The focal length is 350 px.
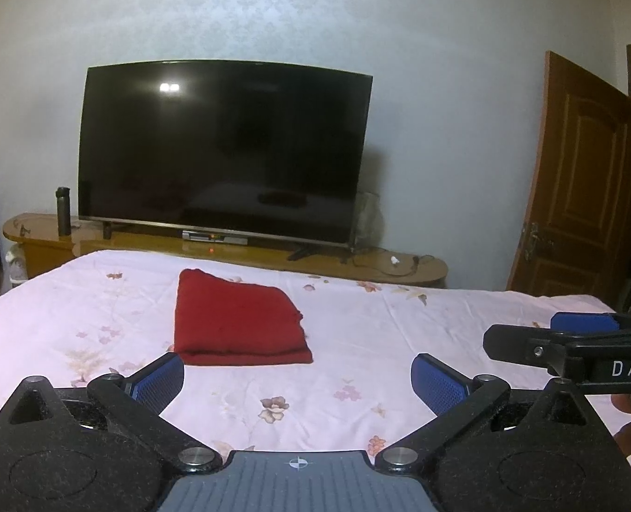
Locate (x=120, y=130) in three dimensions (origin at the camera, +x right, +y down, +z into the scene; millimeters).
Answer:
(-788, -526, 1204)

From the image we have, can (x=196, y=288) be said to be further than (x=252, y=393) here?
Yes

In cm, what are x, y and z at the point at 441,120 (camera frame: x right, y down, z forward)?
(59.6, -64.5, 148.9)

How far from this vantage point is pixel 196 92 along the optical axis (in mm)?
1181

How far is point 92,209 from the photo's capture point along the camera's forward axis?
4.252ft

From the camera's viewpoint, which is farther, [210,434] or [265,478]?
[210,434]

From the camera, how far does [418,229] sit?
1642 millimetres

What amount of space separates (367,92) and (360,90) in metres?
0.029

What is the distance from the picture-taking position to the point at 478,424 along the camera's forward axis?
7.1 centimetres

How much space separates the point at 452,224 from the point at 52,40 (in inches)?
95.25

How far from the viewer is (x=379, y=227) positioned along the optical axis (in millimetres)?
1634

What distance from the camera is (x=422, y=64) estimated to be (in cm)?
140.7

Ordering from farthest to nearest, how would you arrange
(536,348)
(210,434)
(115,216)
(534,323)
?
(115,216)
(534,323)
(210,434)
(536,348)

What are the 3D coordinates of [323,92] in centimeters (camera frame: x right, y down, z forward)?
(3.4, -61.0, 120.5)

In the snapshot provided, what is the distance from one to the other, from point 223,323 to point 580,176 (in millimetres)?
1885

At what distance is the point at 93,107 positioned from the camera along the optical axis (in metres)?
1.163

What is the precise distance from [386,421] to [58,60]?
2162 mm

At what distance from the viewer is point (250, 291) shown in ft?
2.281

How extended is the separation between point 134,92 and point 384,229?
4.177ft

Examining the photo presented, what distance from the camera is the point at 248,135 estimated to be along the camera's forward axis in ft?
4.083

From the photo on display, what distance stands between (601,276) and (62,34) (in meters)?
3.409

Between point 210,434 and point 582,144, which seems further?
point 582,144

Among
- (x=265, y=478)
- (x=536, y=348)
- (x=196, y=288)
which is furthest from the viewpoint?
(x=196, y=288)
